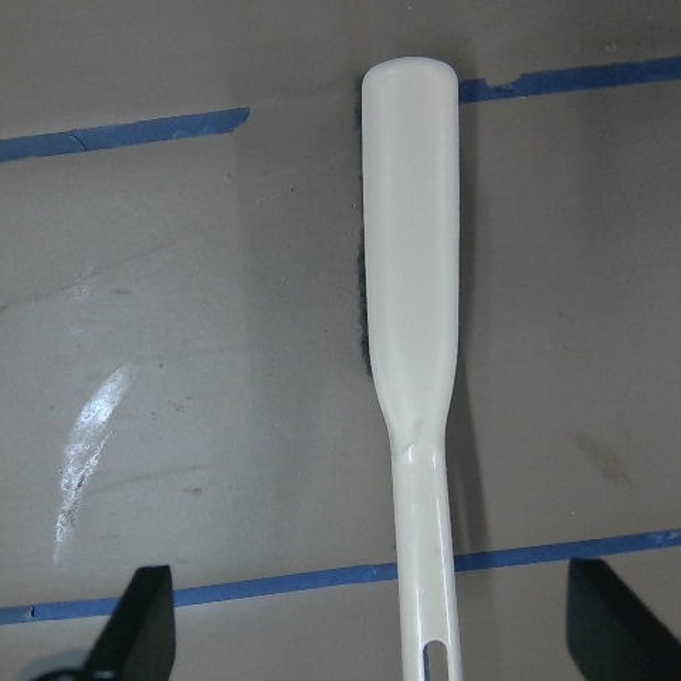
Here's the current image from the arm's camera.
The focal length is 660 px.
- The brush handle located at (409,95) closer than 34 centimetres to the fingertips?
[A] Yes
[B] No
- A
